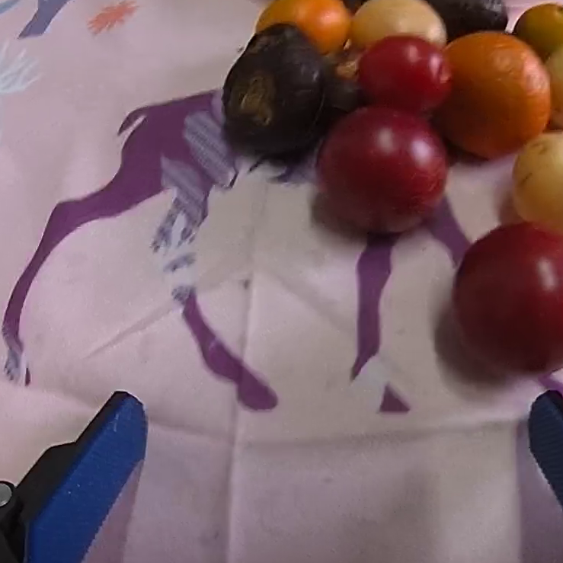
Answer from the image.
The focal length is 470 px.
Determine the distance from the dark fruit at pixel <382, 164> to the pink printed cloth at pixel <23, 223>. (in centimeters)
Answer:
13.2 centimeters
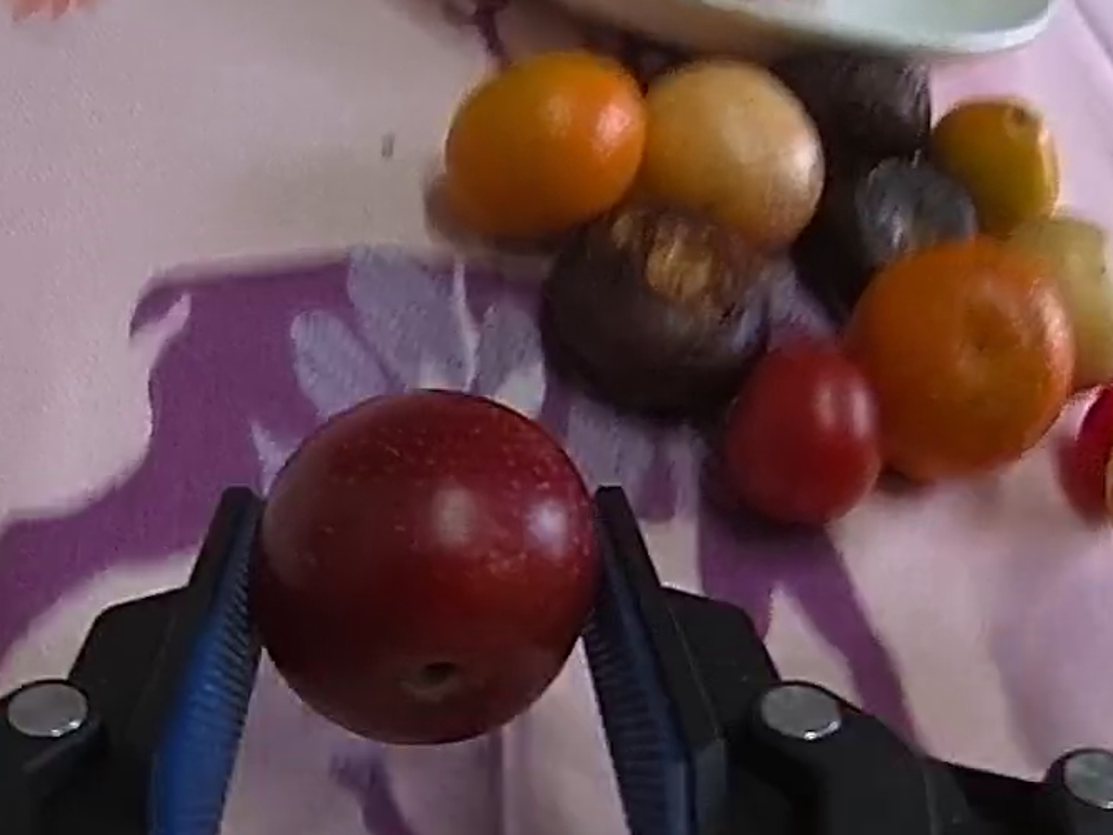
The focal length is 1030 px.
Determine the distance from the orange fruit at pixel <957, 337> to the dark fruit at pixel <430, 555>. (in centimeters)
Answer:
11.7 centimeters
